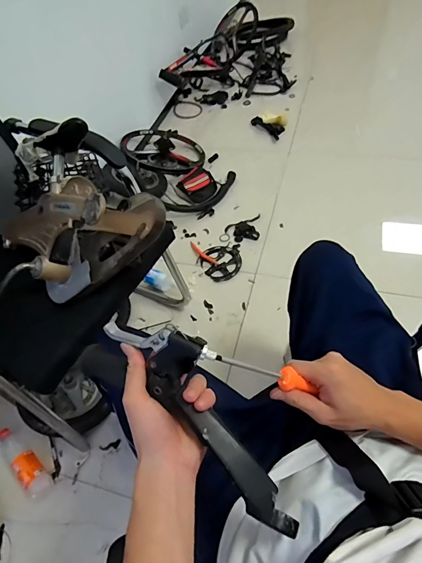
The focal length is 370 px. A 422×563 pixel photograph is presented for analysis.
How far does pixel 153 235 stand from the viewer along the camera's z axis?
26.97 inches

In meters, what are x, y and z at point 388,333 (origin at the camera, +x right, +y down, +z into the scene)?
(0.251, 0.074, 0.522)

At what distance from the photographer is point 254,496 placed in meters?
0.337

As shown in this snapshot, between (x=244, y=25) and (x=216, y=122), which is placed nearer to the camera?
(x=216, y=122)

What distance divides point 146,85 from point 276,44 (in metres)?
0.987

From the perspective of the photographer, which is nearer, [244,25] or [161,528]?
[161,528]

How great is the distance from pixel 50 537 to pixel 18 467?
0.191 metres

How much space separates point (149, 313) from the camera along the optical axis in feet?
4.274

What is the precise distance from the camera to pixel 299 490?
38.3 cm

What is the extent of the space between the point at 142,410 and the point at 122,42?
2.165 metres

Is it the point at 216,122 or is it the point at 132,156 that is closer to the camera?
the point at 132,156

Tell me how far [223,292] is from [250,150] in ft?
2.940

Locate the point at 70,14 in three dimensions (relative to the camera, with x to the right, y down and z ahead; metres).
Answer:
(-0.712, -1.349, 1.861)

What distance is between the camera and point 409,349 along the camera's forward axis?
0.518m

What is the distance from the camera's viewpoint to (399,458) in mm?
386

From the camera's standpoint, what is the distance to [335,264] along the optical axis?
678 mm

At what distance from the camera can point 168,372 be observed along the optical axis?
1.201 feet

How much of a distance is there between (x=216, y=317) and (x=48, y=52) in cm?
167.8

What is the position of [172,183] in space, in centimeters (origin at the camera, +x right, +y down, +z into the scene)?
(-18.0, -45.6, 171.8)

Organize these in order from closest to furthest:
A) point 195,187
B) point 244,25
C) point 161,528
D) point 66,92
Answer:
point 161,528
point 195,187
point 66,92
point 244,25

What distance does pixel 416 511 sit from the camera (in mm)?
325

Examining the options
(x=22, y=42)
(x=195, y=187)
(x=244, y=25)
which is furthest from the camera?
(x=244, y=25)

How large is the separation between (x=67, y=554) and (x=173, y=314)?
2.334 feet
